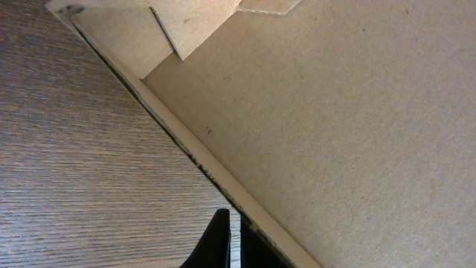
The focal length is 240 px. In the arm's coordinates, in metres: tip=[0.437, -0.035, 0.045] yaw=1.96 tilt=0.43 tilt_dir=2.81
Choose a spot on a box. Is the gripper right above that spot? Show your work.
Box: at (308, 94)
Going straight down, the gripper lands at: (211, 177)
Error right in the image ≈ 0.063 m
Error up in the image ≈ 0.052 m
Image right, in the arm's axes = (cos(yaw), sin(yaw)) = (cos(1.96), sin(1.96)) = (-0.379, 0.925)
Image up, in the arm's axes = (-sin(yaw), cos(yaw)) = (-0.925, -0.379)
Move = error right × image right + error up × image up = 0.063 × (-0.379, 0.925) + 0.052 × (-0.925, -0.379) = (-0.072, 0.039) m
Target = tip + move = (0.437, -0.035) + (-0.072, 0.039) = (0.365, 0.004) m
Distance to move = √((-0.072)² + 0.039²) = 0.082 m
Lined up (within 0.02 m)? 0.082 ≥ 0.02, so no
